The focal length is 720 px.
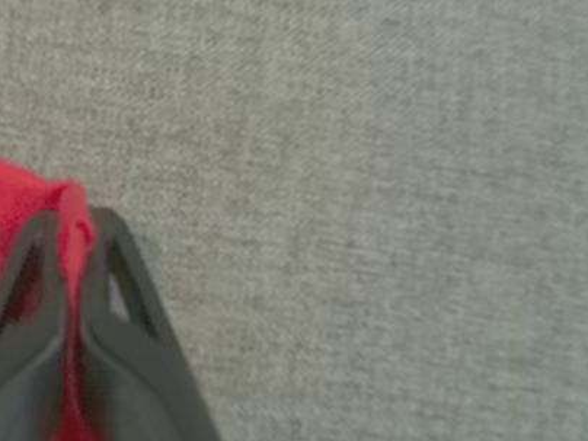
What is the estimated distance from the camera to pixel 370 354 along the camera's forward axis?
0.116 metres

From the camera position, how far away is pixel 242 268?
0.354 ft

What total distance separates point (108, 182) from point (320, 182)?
0.032 m

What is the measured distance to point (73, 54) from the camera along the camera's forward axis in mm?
98

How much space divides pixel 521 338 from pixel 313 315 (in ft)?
0.113

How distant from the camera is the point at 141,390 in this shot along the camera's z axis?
0.235ft

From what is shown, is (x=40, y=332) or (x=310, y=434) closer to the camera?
(x=40, y=332)

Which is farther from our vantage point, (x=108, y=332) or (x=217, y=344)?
(x=217, y=344)

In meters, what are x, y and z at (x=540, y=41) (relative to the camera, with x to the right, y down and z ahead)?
(0.038, -0.029, 0.134)

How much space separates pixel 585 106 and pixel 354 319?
0.178ft

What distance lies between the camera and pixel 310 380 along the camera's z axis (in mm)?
112

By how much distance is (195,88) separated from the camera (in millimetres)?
106

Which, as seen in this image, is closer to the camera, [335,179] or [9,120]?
[9,120]

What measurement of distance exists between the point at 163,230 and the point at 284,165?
0.83 inches

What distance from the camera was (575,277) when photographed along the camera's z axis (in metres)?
0.133

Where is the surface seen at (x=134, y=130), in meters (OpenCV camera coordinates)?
(-0.022, -0.013, 0.102)

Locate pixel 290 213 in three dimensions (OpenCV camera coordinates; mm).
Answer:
(-1, -1, 112)

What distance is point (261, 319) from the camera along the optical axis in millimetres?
109

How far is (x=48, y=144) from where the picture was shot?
9.6 cm
